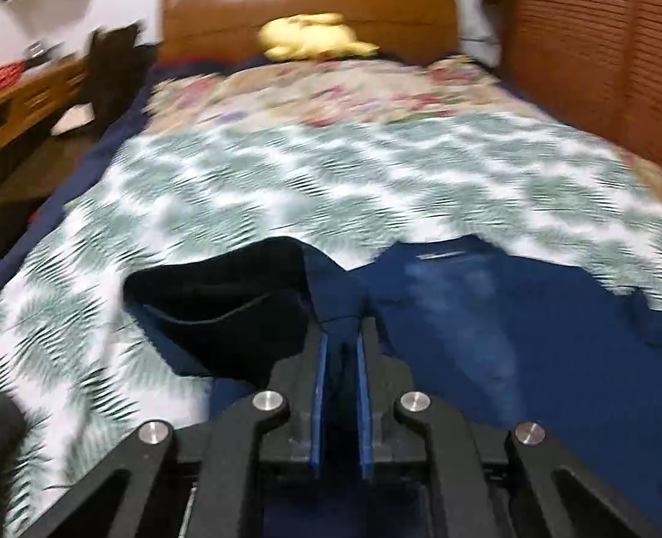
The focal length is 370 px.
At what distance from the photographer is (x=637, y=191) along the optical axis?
526mm

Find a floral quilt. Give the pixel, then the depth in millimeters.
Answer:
[337, 102], 1096 millimeters

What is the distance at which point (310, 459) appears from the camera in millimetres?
67

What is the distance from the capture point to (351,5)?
1.380 m

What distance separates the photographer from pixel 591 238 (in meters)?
0.482

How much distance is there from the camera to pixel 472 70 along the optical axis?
133.8cm

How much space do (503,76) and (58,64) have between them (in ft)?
6.920

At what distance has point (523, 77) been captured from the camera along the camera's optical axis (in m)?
1.247

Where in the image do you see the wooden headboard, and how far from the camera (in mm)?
[305, 5], 1357 mm

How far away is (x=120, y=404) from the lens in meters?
0.307

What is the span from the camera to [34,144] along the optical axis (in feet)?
3.515

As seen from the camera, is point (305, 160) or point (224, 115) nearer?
point (305, 160)

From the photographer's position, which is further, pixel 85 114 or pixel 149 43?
pixel 149 43

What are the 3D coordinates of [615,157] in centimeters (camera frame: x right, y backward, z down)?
(61.2, -60.1, -22.4)

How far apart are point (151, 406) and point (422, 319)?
0.946 feet

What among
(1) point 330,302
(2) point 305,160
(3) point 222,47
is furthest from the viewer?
(3) point 222,47

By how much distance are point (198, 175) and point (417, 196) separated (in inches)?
15.71

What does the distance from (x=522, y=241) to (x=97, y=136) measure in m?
1.176

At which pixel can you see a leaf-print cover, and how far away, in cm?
(348, 181), 64.5 cm

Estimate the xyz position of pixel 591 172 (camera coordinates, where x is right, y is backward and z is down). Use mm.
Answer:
(529, -600, -184)
